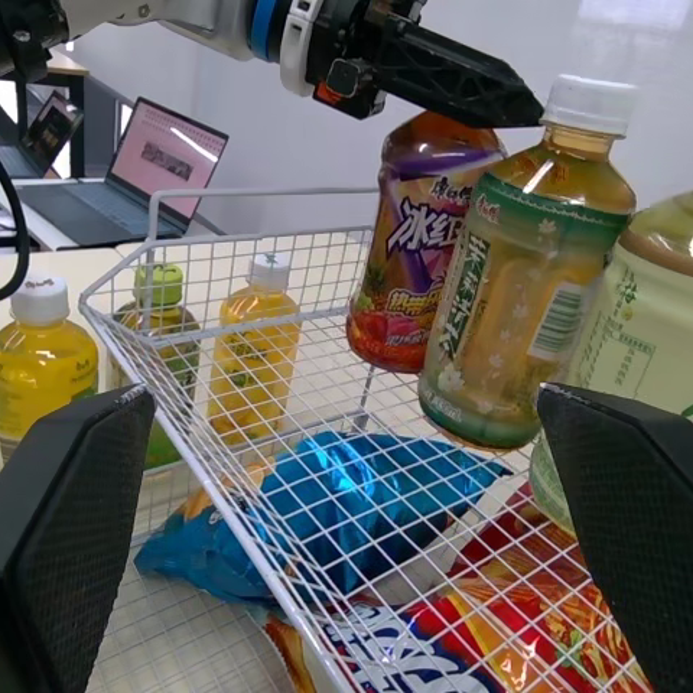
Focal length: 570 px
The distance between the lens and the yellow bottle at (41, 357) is thirty-three centimetres.
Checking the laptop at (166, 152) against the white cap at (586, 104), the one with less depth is the white cap.
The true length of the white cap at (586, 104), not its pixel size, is three centimetres.
